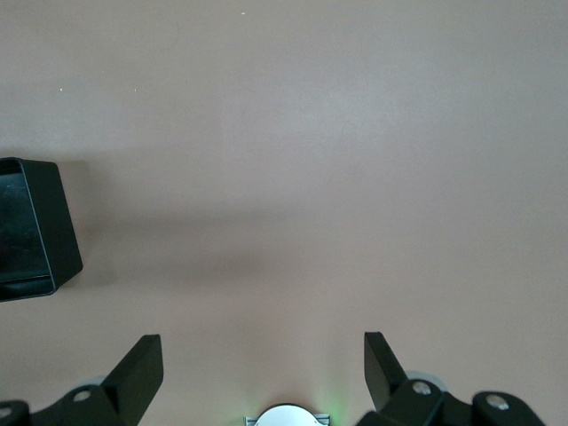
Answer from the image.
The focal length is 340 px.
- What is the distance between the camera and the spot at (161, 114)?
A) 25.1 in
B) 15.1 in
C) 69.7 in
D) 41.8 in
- A)
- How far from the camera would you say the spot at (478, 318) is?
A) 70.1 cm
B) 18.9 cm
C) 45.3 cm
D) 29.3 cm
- A)
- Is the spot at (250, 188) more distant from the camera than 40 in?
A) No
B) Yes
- A)
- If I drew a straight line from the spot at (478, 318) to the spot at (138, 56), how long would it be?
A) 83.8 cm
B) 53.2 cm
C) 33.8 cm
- A)
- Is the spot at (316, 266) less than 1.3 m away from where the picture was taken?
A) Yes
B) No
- A)
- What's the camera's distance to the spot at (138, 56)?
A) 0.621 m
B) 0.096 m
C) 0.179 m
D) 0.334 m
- A)
